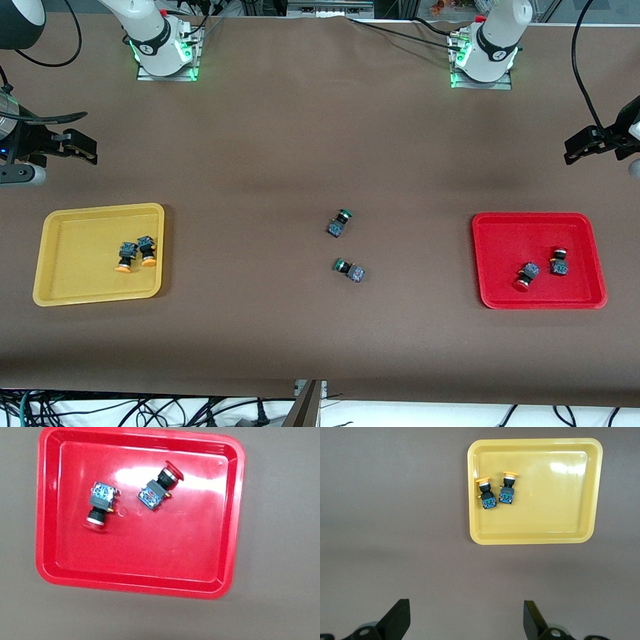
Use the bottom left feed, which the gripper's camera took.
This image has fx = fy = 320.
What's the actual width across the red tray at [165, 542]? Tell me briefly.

The red tray at [165, 542]: about 13.1 inches.

